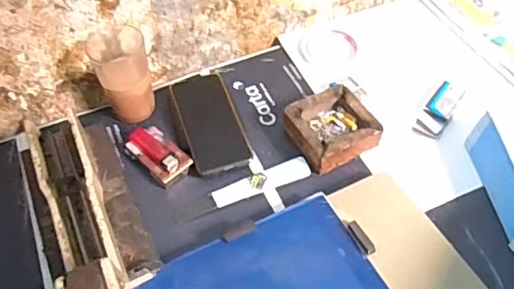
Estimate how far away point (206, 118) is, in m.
0.712
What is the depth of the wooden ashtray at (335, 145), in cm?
67.4
